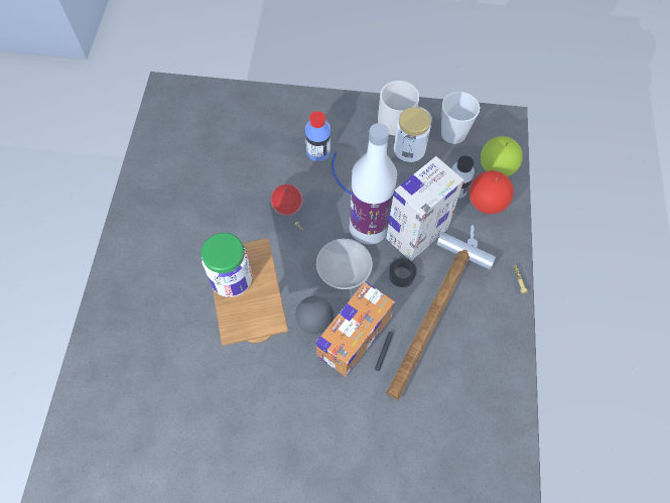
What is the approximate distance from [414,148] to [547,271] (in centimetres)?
88.2

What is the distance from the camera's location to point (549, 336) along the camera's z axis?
1.863m

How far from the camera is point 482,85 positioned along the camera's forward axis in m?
2.282

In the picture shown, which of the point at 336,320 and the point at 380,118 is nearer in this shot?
the point at 336,320

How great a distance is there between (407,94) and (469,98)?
12.8cm

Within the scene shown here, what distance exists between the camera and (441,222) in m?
1.182

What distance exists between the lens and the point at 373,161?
1.031 meters

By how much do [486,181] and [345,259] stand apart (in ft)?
0.993

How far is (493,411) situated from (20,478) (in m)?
1.264

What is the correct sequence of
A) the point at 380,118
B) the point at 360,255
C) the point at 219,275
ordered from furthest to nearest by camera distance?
the point at 380,118
the point at 360,255
the point at 219,275

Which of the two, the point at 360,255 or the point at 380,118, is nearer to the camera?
the point at 360,255

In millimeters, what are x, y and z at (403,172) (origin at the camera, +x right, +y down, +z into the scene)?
(139, -159, 1309)

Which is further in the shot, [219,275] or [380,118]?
[380,118]

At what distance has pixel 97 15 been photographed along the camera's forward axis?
236.0 centimetres

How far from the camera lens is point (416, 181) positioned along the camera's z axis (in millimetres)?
1091

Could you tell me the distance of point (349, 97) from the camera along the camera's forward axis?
1.395 metres

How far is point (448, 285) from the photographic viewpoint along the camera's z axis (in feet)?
3.839

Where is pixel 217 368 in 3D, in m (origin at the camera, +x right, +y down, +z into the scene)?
(-0.203, 0.202, 1.126)

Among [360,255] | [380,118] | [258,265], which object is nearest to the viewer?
[258,265]

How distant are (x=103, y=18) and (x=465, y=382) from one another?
1993mm

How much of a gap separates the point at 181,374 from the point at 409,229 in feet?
1.529

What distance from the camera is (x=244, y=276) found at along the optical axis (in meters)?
0.973

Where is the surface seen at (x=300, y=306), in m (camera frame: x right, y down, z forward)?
(-0.059, 0.095, 1.117)
